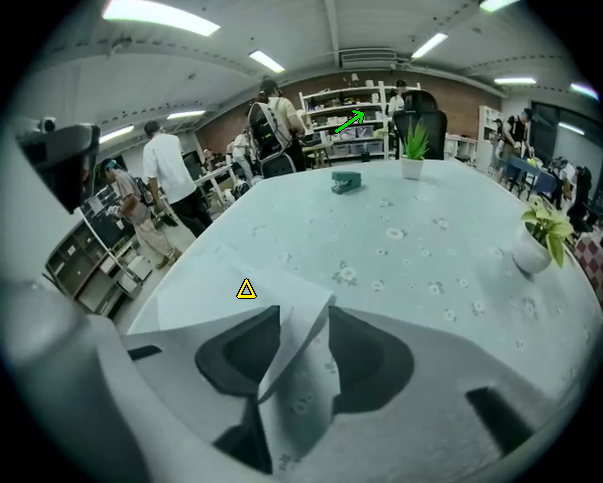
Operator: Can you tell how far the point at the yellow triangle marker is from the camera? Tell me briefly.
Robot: Estimated at 0.146 m.
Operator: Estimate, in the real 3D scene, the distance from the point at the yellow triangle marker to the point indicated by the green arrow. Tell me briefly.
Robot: Looks like 4.471 m.
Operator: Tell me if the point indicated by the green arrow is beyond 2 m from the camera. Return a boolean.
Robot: True
